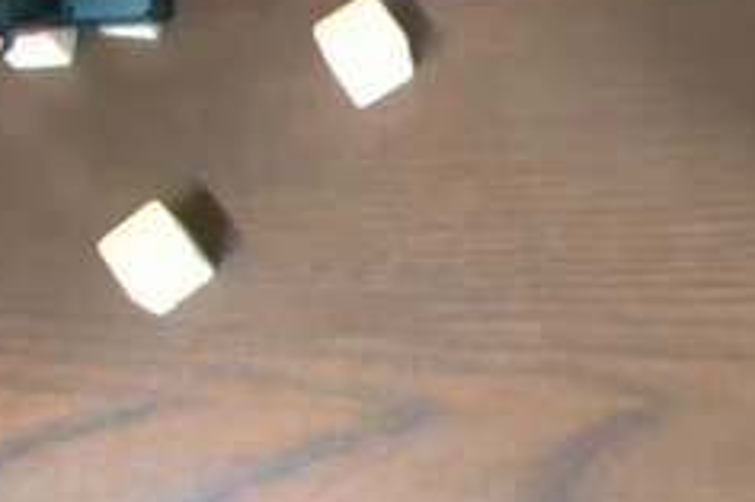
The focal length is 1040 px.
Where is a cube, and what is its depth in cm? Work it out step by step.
Position in the image: (158, 263)
Edge pixels: (125, 220), (184, 296)
Size in the image = √((184 − 125)² + (296 − 220)²) = 96 px
True size ≈ 3.9 cm
Distance from the camera = focal length × true size / size in the image = 1040 × 3.9 / 96 = 42.2 cm
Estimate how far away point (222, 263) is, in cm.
43.3
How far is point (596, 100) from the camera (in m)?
0.433
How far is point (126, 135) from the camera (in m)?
0.463
